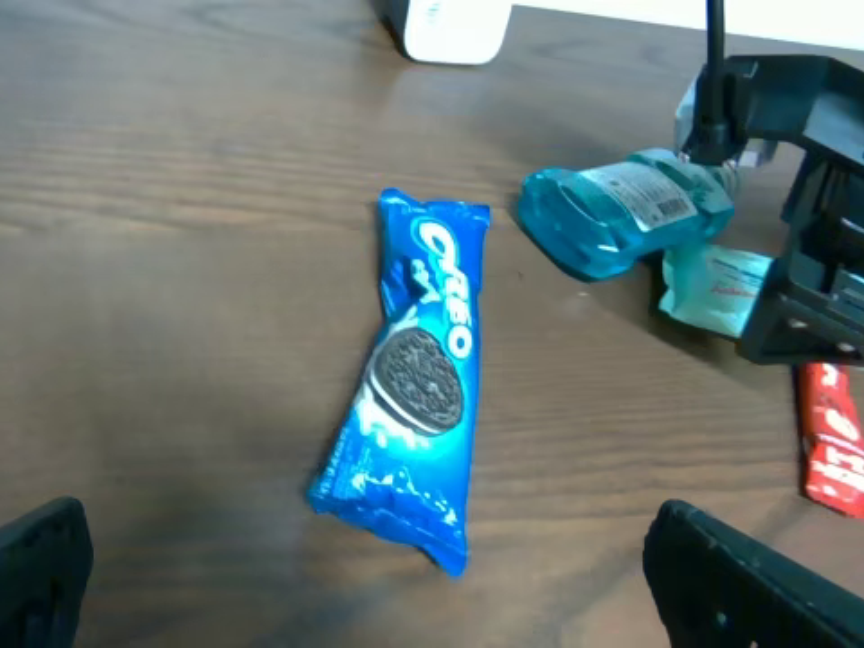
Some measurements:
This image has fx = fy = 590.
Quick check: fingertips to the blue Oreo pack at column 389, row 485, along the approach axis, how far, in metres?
0.093 metres
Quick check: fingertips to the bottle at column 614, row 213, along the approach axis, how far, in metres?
0.250 metres
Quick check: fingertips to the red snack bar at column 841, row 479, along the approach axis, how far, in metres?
0.144 metres
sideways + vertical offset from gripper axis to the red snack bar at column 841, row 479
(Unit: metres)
right by 0.227 metres / down by 0.115 metres
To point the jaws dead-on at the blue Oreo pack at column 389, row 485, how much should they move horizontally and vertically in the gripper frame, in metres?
right by 0.010 metres / down by 0.072 metres
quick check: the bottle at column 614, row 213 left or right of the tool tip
right
